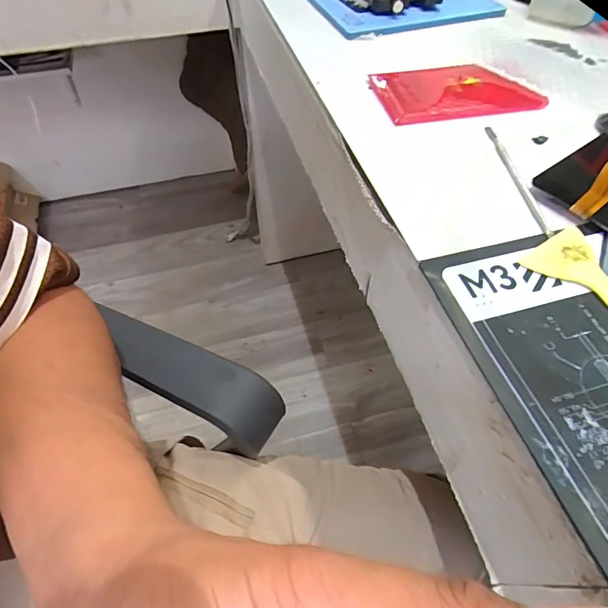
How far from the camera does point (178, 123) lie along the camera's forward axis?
1.247 m

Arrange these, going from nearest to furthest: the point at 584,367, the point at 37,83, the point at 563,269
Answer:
1. the point at 584,367
2. the point at 563,269
3. the point at 37,83

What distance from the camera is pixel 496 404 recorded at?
0.226 meters

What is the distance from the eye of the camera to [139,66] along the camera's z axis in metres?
1.037

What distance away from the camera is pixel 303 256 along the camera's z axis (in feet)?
4.312

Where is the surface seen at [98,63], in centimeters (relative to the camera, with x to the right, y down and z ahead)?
(-51.8, -60.7, 103.6)

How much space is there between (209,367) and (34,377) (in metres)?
0.175

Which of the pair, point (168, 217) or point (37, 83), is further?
point (168, 217)

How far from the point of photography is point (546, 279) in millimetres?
265

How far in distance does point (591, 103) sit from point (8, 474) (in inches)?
20.31

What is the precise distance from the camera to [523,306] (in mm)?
255

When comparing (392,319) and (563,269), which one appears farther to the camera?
(392,319)

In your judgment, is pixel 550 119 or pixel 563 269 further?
pixel 550 119

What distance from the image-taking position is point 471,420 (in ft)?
0.826

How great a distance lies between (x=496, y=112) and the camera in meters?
0.382

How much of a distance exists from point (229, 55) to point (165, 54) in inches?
12.37

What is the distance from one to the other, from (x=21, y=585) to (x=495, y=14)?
2.294 ft

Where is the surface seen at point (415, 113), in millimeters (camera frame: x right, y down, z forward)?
(102, -174, 375)

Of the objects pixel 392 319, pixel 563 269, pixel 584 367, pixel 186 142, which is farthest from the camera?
pixel 186 142

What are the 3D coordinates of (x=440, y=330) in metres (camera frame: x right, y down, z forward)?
(0.088, 0.017, 0.265)

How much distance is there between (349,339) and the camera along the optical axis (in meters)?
1.139

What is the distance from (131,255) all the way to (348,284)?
2.262 ft

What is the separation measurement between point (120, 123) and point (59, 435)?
1.286 metres
